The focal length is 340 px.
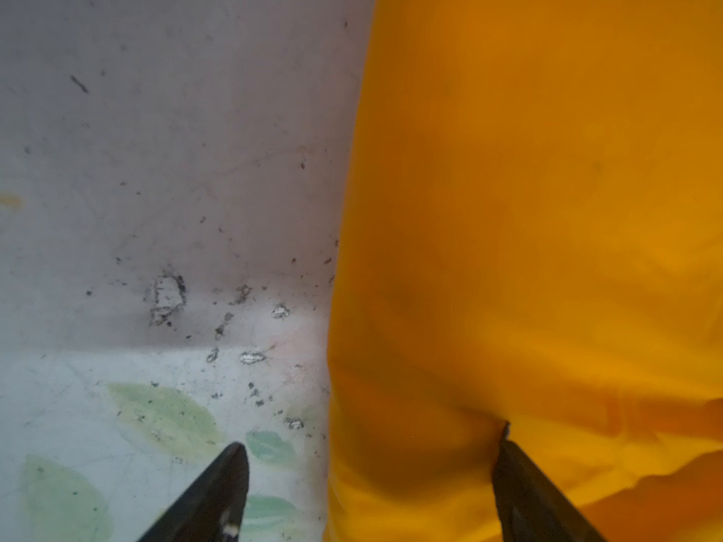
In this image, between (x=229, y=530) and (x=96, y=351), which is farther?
(x=96, y=351)

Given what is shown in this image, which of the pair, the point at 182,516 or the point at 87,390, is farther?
the point at 87,390

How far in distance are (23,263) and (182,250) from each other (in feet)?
0.15

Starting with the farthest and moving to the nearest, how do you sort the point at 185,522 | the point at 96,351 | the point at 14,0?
the point at 96,351, the point at 14,0, the point at 185,522

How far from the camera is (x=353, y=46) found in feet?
0.34

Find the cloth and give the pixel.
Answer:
[584,241]

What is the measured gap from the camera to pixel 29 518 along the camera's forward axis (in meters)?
0.13

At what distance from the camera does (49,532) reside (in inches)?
5.28

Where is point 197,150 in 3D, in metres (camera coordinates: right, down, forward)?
(-0.049, -0.034, 0.105)

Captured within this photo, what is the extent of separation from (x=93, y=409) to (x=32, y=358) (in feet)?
0.08

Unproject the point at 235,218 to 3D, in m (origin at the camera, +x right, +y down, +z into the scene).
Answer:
(-0.040, -0.016, 0.112)

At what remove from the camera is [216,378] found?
12.7 centimetres

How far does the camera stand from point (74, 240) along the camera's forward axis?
0.11m

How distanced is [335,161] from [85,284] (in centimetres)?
8.7

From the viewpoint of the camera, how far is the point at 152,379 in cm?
12.3

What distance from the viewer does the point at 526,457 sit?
0.08 metres

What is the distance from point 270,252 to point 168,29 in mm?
64

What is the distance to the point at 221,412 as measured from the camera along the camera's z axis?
13.1cm
